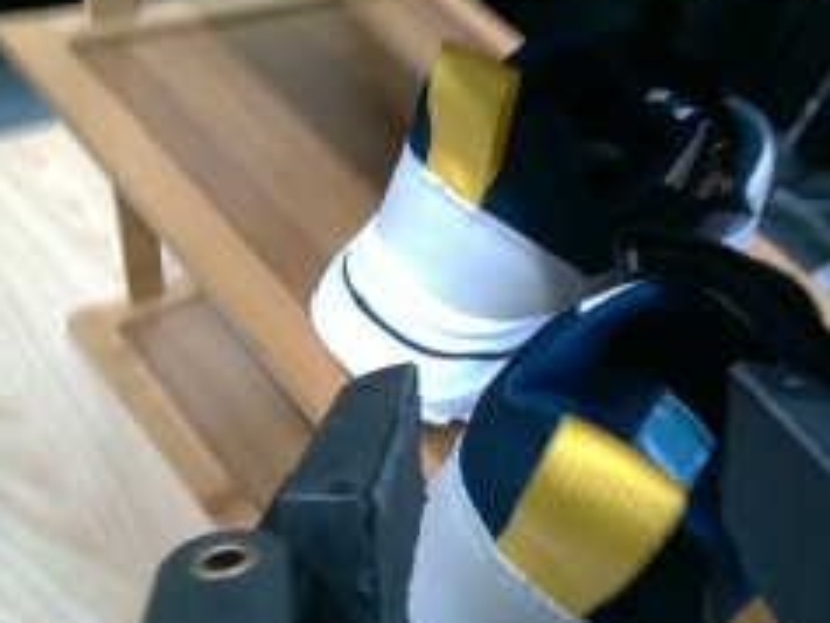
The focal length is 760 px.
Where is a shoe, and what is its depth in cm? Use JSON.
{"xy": [576, 141], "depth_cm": 19.5}
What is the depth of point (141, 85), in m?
0.30
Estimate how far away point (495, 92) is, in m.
0.19
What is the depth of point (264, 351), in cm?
24.4
